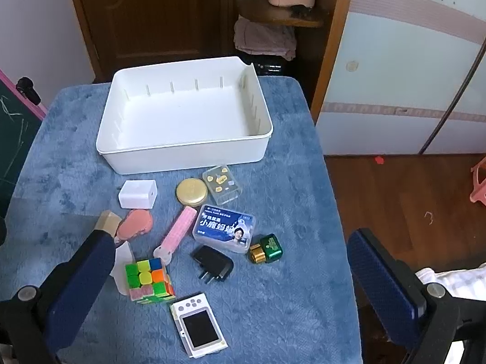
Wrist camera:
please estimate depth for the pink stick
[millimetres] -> 421
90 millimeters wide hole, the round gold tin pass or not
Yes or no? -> Yes
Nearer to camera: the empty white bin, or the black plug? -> black plug
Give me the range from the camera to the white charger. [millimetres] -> 442
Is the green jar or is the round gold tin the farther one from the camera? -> round gold tin
